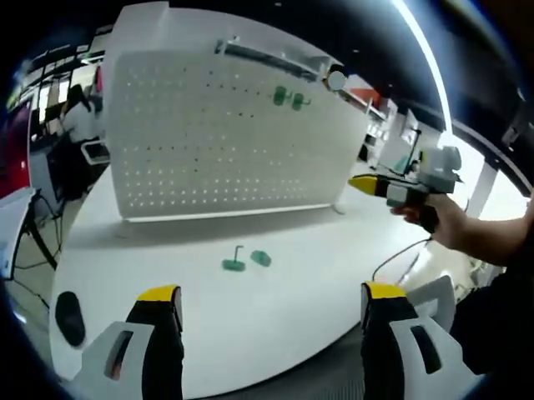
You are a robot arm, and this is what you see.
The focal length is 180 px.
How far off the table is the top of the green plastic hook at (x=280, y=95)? around 329 millimetres
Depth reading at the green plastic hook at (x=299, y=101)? around 360 millimetres
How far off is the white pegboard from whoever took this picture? around 299 millimetres
